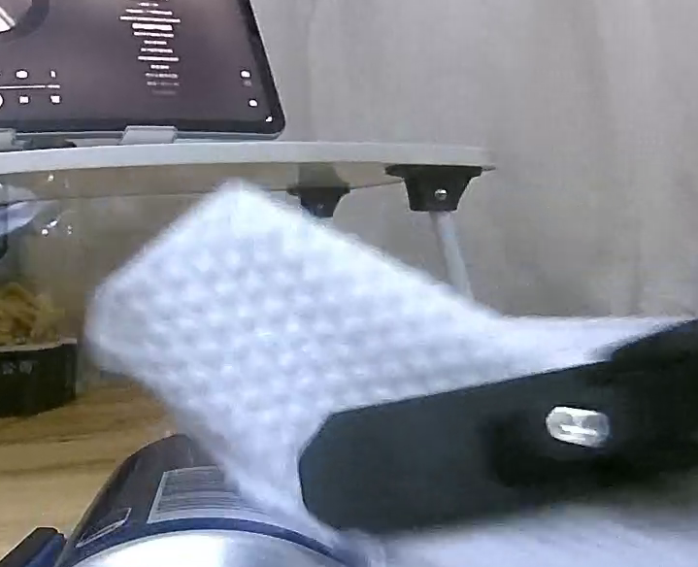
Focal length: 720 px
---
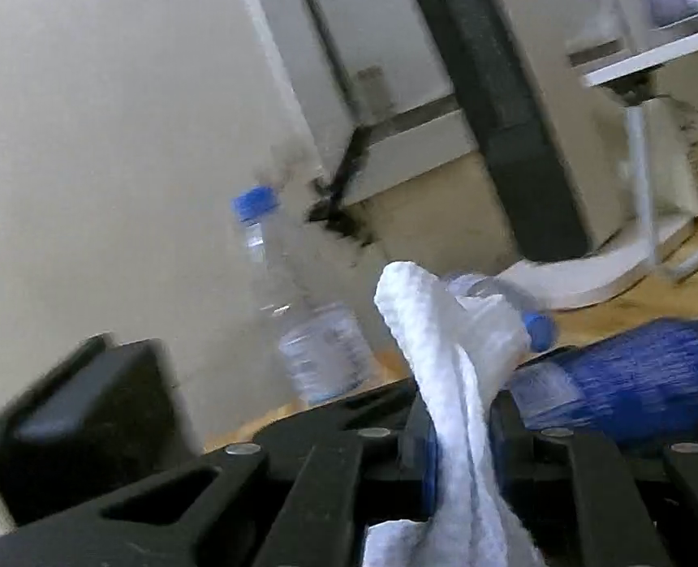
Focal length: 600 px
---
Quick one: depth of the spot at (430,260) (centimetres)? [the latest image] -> 79.7 cm
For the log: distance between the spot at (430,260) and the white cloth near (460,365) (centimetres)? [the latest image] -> 67.9 cm
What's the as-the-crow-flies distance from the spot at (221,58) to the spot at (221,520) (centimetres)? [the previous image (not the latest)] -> 36.9 cm
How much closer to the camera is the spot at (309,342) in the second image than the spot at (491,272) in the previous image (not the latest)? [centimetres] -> 35.3 cm
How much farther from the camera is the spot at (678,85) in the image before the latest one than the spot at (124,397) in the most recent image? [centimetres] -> 71.1 cm
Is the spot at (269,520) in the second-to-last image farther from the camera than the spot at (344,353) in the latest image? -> no
